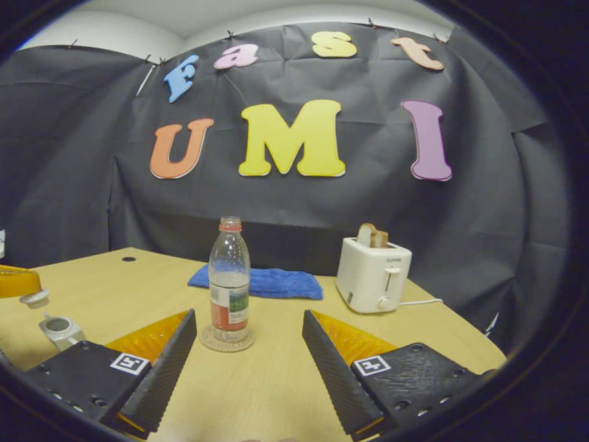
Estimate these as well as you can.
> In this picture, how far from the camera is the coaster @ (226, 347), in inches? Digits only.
10.3
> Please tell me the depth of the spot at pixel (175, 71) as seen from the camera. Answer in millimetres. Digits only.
836
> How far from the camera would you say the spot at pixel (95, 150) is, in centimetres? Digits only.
70.0
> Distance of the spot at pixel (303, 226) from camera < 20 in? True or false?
false
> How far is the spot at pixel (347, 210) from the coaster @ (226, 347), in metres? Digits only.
0.521
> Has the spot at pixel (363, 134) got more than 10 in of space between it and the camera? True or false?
true
